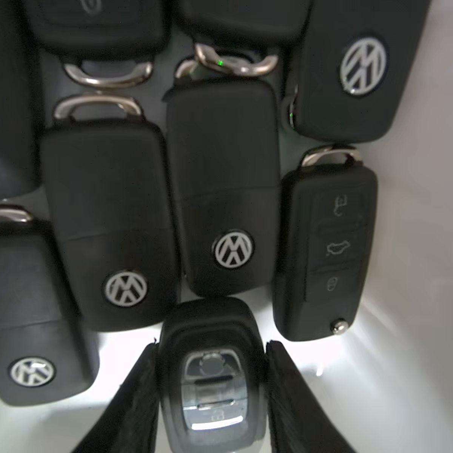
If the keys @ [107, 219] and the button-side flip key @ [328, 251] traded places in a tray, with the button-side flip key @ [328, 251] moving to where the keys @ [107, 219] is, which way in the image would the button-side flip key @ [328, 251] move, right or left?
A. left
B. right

A.

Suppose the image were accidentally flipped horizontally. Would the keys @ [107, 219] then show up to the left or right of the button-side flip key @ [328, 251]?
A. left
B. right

B.

